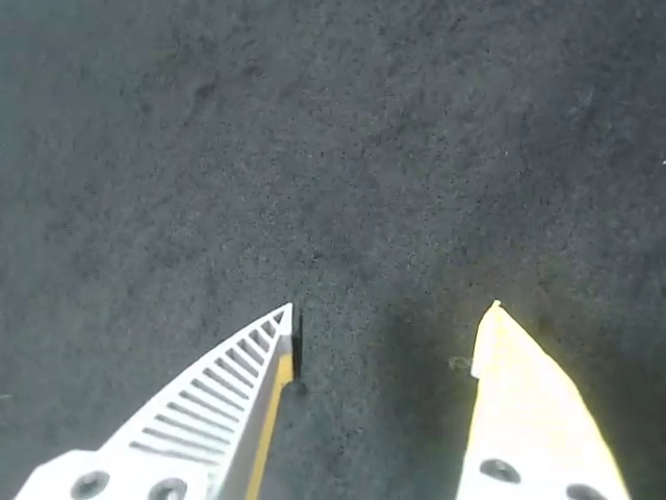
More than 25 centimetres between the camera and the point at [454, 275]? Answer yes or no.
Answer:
no
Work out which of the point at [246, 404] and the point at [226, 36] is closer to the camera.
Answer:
the point at [246, 404]
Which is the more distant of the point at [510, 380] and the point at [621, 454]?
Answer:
the point at [621, 454]
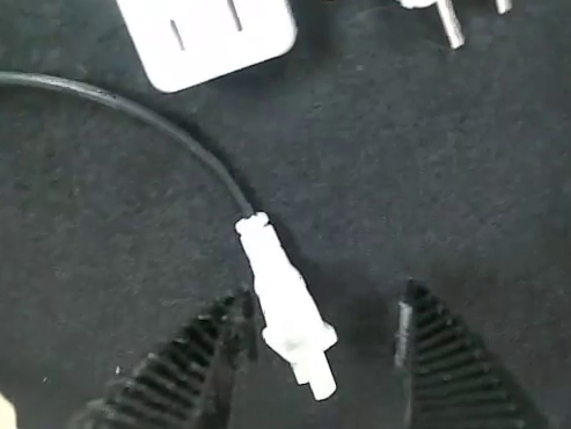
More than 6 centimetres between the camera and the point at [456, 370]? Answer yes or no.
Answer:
yes
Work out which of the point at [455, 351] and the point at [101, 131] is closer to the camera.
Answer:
the point at [455, 351]
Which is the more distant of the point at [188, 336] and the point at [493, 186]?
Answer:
the point at [493, 186]
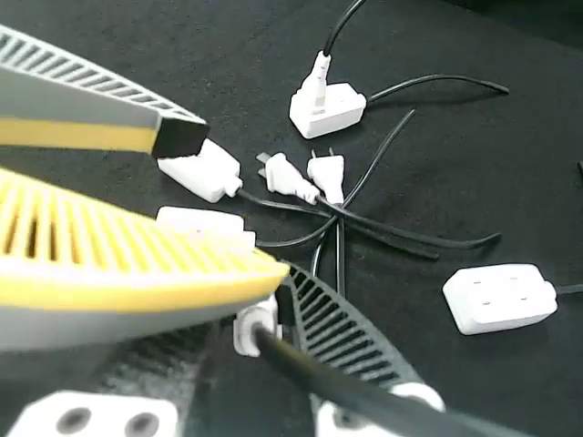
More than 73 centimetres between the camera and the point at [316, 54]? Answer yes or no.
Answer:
no
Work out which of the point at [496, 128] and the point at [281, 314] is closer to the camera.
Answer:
the point at [281, 314]
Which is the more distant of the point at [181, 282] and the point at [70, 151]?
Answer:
the point at [70, 151]
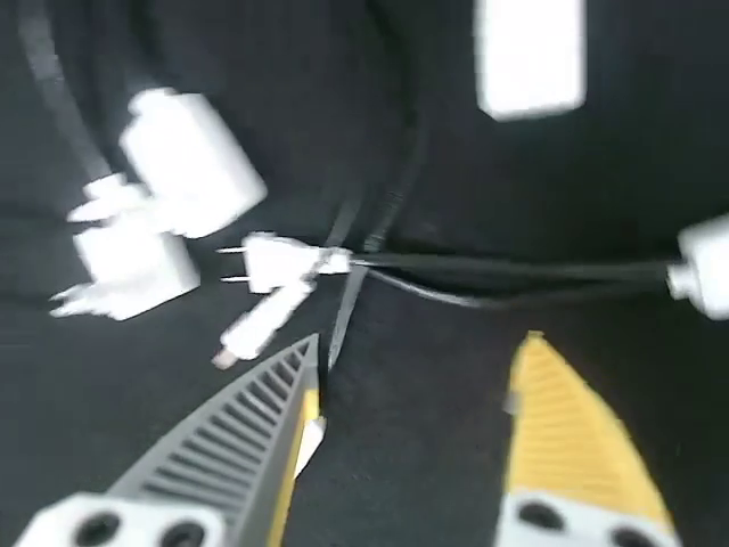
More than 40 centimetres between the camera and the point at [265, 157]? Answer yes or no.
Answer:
no
